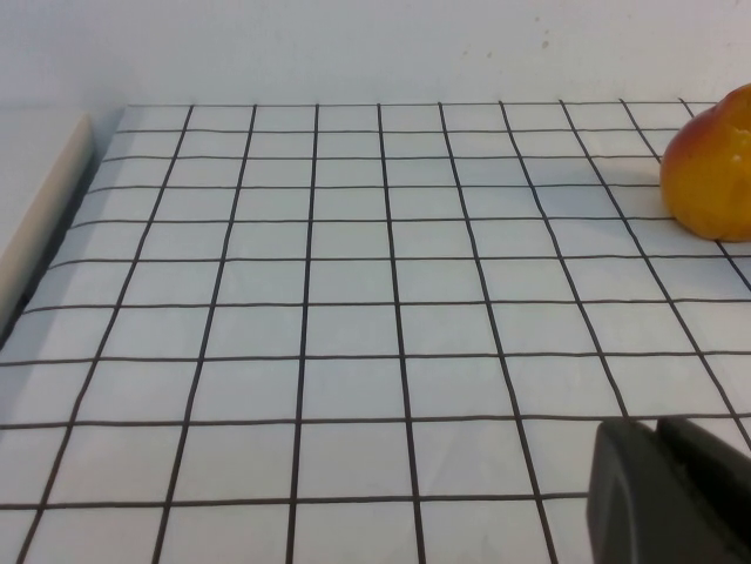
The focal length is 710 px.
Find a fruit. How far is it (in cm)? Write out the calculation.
Location: (705, 173)
Opposite edges: (705, 111), (705, 237)
Size in pixels = 237 − 111 = 126 px
Actual size ≈ 7.2 cm
Depth = focal length × actual size ÷ size in pixels = 710 × 7.2 ÷ 126 = 40.6 cm
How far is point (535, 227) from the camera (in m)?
0.430
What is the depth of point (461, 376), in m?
0.333
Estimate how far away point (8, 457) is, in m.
0.292
